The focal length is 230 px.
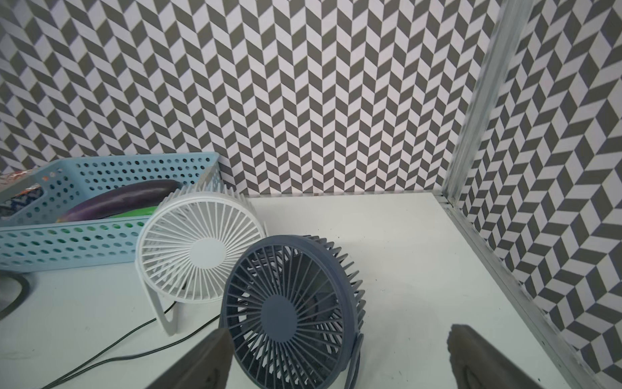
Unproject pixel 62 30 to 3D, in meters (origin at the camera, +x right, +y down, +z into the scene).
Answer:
(-0.389, -0.240, 0.391)

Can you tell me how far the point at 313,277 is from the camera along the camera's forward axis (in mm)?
180

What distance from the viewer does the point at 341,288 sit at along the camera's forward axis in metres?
0.170

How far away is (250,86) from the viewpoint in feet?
1.404

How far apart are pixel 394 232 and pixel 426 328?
0.174m

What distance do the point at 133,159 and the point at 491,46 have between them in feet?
2.329

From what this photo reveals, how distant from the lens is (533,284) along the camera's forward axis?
0.345 meters

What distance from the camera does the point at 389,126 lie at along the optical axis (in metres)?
0.464

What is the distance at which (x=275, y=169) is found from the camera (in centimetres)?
50.9

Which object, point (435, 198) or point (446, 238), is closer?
point (446, 238)

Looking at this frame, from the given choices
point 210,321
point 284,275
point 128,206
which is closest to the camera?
point 284,275

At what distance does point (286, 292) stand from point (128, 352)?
21.7cm

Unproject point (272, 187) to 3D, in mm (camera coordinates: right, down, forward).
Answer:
(-86, -14, 532)

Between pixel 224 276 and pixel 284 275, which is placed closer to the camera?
pixel 284 275

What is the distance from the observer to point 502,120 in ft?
1.326

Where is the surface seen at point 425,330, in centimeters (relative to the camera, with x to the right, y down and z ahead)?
(14.7, 16.2, 27.2)

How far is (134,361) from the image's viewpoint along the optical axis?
0.819 ft

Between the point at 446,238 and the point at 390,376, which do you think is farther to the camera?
the point at 446,238

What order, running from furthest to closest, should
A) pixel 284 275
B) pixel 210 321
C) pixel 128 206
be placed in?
pixel 128 206 → pixel 210 321 → pixel 284 275

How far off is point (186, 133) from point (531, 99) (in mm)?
614

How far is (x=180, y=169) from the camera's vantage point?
48.9 centimetres

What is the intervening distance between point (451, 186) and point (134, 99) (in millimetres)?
682

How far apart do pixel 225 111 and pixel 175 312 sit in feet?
1.080
